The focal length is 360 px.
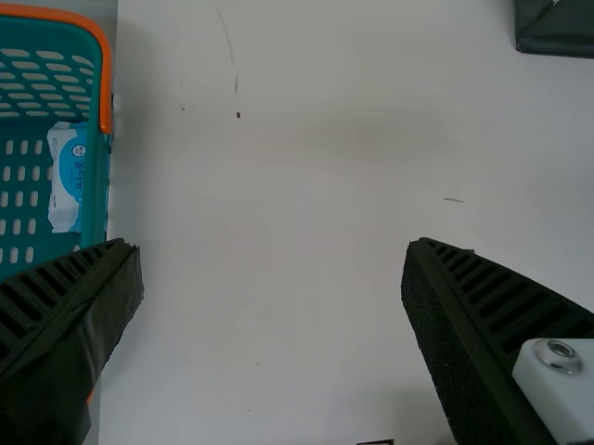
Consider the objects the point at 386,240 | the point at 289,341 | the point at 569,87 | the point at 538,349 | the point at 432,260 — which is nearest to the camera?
the point at 538,349

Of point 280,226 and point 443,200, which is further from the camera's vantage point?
point 443,200

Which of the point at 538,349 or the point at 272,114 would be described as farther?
the point at 272,114

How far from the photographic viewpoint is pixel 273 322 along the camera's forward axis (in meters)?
0.355

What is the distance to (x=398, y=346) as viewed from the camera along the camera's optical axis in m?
0.368

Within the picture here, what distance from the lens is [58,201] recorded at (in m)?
0.437

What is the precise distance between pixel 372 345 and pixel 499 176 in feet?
0.807

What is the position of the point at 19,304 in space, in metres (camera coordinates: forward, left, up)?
(0.081, 0.063, -0.020)

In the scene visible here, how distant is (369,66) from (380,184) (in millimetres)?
146

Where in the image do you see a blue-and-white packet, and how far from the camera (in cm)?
[70, 177], 44.5 cm

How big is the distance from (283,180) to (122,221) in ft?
0.546

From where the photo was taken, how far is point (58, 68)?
39.3 cm

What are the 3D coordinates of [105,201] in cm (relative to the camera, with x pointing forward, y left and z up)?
(34.0, 18.1, 1.4)

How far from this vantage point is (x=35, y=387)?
2.57 inches

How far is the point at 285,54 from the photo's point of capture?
0.414 metres

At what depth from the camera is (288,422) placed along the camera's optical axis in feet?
1.113

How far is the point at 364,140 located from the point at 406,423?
0.971 ft

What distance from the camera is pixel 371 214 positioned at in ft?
1.284
